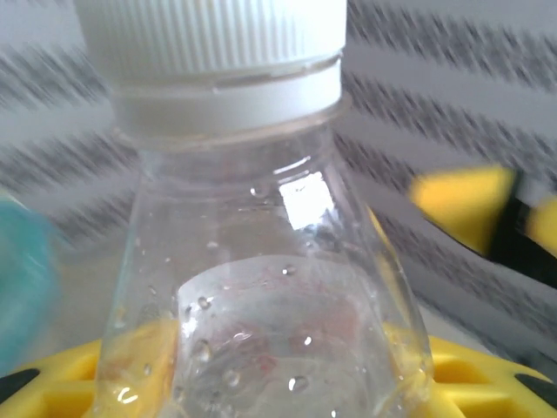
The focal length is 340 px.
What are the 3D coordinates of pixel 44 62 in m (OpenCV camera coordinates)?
(-0.319, -0.209, 0.474)

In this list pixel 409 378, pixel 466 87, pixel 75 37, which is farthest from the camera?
pixel 466 87

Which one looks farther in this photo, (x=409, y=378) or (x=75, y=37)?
(x=75, y=37)

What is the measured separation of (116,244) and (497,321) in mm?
800

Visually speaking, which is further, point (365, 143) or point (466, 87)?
point (365, 143)

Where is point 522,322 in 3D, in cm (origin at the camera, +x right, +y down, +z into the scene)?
(48.8, 21.6, 66.1)

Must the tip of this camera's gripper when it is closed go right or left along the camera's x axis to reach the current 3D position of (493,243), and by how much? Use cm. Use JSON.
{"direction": "right", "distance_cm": 14.0}

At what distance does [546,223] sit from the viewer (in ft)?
0.38

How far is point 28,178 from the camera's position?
20.79 inches

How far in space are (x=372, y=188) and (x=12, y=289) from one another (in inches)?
27.53

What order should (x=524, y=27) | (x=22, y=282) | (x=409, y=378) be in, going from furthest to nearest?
(x=524, y=27), (x=22, y=282), (x=409, y=378)

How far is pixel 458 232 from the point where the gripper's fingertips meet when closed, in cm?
17.1

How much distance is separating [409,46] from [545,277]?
575 millimetres

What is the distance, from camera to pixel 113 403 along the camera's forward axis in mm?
56

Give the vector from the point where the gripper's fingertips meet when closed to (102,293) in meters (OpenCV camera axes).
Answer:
(-0.302, 0.111, 0.507)

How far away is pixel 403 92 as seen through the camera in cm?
67.5

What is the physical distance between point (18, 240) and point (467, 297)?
77.8cm

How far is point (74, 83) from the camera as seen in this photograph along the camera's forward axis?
1.685ft

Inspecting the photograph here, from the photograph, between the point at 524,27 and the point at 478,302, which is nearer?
the point at 524,27

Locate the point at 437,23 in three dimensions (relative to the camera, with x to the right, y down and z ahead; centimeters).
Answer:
(29.1, -33.3, 59.8)

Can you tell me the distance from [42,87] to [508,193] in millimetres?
575

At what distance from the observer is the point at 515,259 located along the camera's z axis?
213 millimetres

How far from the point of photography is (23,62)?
1.494ft

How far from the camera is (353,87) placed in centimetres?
74.0

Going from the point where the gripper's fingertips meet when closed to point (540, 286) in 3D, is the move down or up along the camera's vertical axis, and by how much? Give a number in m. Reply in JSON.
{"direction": "down", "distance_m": 0.104}

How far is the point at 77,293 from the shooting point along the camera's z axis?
1.947 feet

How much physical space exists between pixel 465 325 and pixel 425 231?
8.86 inches
